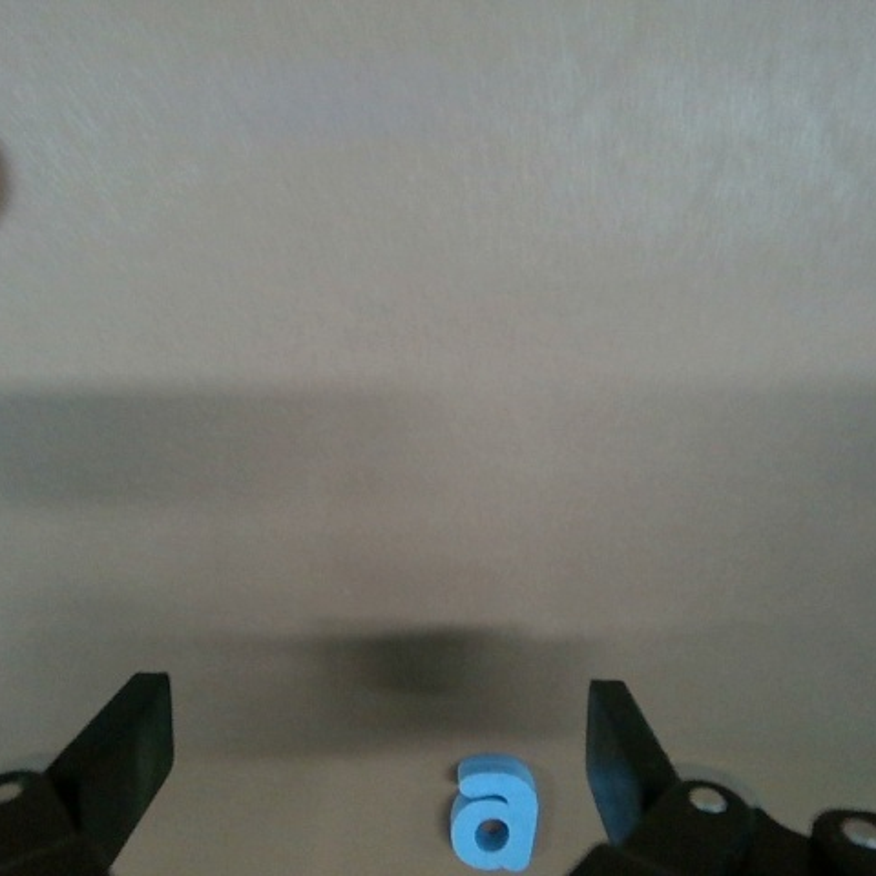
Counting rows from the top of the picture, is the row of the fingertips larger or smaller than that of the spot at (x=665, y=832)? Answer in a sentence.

The row number is smaller for the fingertips.

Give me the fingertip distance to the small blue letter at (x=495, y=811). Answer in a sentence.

The gap from the gripper tips to the small blue letter at (x=495, y=811) is around 5.9 cm.

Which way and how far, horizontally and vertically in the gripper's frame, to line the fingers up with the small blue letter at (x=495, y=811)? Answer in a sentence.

It's 3.0 cm to the right and 4.3 cm down in the gripper's frame.

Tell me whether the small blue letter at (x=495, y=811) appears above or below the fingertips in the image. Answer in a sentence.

The small blue letter at (x=495, y=811) appears below the fingertips in the image.

